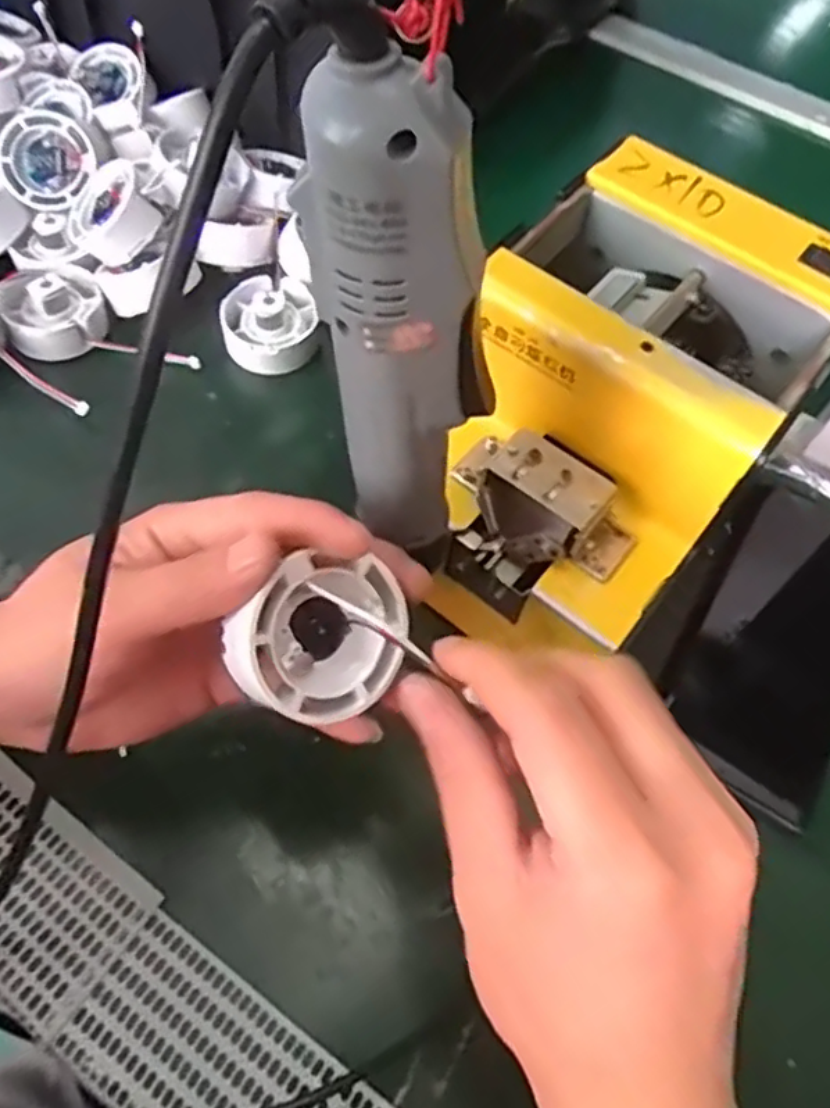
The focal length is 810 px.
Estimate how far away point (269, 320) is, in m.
0.45
